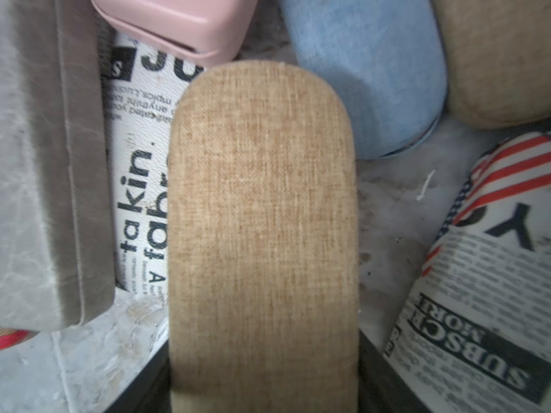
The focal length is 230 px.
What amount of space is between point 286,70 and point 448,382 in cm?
13.3

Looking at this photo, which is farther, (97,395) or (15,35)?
(97,395)

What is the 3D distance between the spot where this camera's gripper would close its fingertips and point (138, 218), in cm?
8.0

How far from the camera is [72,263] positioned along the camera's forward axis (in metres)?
0.09

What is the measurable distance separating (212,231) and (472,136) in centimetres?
14.5

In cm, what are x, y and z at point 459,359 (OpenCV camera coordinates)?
(7.8, 6.0, 10.1)

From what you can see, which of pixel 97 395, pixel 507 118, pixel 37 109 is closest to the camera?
pixel 37 109

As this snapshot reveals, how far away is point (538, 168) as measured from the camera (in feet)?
0.33

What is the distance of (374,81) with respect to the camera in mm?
104

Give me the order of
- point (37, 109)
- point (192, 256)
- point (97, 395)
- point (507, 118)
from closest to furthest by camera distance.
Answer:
point (192, 256) < point (37, 109) < point (507, 118) < point (97, 395)

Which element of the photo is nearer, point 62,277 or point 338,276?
point 338,276

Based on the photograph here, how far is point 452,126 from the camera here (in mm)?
128

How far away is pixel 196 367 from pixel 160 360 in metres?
0.02

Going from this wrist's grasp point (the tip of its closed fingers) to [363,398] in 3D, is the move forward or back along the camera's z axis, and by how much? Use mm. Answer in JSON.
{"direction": "back", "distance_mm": 19}

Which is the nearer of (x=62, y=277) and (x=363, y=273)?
(x=62, y=277)

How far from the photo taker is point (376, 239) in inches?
5.28

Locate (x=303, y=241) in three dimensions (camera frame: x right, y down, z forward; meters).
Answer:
(0.008, 0.009, 0.066)

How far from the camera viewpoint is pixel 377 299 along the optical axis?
13.5 cm

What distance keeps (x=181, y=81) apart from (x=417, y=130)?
0.11 m

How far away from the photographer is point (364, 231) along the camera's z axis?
0.14m

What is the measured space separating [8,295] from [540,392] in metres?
0.22

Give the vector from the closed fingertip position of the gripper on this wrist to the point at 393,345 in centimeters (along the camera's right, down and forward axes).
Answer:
(6.3, 1.6, 2.6)

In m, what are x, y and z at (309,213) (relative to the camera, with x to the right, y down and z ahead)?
(0.009, 0.002, 0.066)

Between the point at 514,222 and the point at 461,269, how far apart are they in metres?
0.03

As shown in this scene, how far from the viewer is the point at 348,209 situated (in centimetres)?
7.0

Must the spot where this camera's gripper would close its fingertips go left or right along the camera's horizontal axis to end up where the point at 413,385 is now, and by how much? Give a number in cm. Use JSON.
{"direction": "right", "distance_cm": 6.4}

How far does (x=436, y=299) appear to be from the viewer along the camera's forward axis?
0.11 metres
